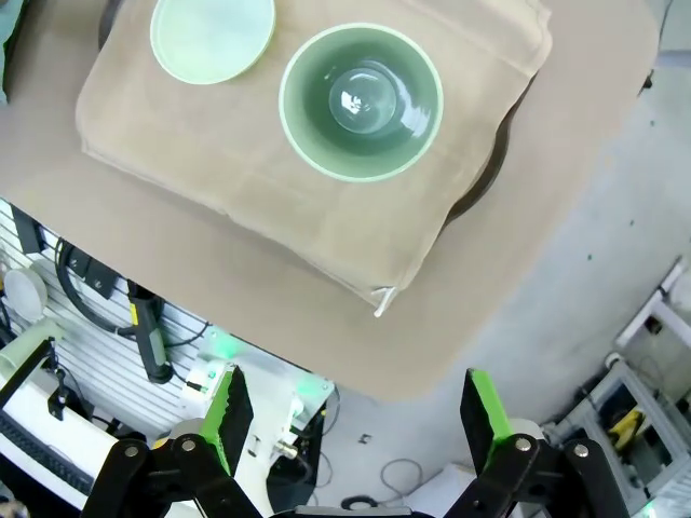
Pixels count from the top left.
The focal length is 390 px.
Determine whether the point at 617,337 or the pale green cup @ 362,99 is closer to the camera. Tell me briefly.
The pale green cup @ 362,99, it seems.
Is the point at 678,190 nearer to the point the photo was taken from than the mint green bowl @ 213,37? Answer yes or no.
No
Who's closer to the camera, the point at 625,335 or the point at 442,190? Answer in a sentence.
The nearer one is the point at 442,190.
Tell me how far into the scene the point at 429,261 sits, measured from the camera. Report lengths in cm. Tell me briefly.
Around 40.8 centimetres.
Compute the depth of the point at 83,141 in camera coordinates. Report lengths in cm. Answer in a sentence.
Its depth is about 35.7 centimetres.
